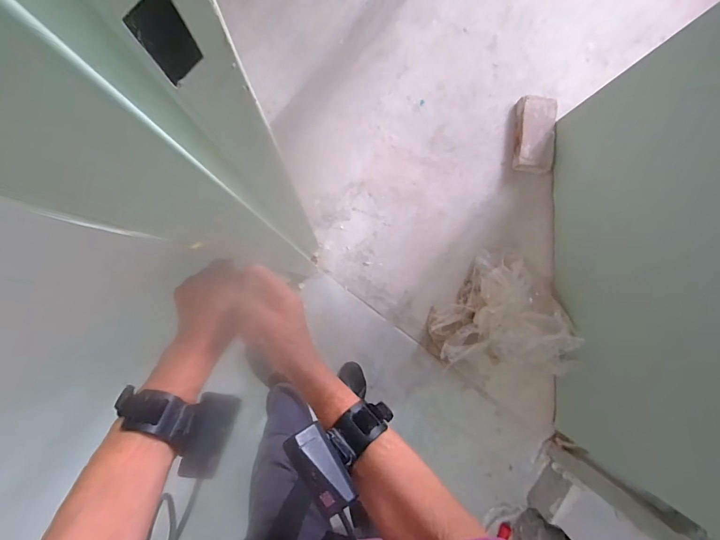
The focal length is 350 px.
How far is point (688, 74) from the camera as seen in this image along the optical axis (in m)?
0.676

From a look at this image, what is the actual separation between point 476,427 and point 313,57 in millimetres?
1231

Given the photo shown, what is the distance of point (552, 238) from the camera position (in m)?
1.157

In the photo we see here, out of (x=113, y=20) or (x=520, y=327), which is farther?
(x=520, y=327)

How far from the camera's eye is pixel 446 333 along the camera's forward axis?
110.5 centimetres

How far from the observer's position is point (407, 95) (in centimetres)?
115.1

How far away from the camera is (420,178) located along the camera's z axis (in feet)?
3.773

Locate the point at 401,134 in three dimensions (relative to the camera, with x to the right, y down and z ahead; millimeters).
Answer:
(138, -456, 1186)

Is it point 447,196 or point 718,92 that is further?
point 447,196

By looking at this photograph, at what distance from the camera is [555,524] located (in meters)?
1.003

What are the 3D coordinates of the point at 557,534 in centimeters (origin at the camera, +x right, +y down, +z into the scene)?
(54.9, 73.5, 98.3)

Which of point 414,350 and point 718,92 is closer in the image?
point 718,92

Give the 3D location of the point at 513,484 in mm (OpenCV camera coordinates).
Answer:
(481, 674, 1111)

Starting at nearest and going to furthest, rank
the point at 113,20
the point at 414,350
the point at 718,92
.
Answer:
the point at 113,20 → the point at 718,92 → the point at 414,350

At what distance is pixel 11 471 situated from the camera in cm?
35.6

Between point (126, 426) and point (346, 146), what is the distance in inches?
37.53

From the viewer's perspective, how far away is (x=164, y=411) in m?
0.312

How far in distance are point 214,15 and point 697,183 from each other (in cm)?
77.7

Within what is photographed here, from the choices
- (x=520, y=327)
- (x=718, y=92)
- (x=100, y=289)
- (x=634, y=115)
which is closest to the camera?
(x=100, y=289)

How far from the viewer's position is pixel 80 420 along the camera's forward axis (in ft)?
1.363

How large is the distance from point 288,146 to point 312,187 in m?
0.140

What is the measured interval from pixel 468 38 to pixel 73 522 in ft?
4.852

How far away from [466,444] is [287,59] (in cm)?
130.4
